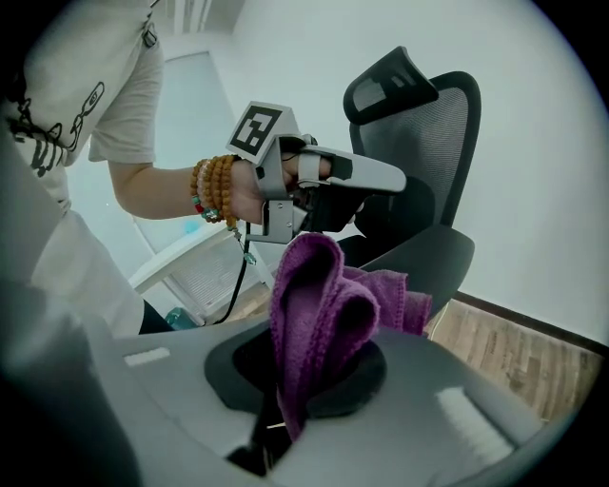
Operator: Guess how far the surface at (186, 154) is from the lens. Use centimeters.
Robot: 91.8 centimeters
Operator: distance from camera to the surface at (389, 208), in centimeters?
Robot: 46.1 centimeters
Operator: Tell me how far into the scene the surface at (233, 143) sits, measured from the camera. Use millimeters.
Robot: 124 millimeters
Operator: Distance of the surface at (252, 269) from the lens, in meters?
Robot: 1.177 meters
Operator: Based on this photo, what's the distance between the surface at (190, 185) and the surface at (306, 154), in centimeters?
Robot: 12.7 centimeters
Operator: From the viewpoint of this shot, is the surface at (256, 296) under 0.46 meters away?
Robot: nope
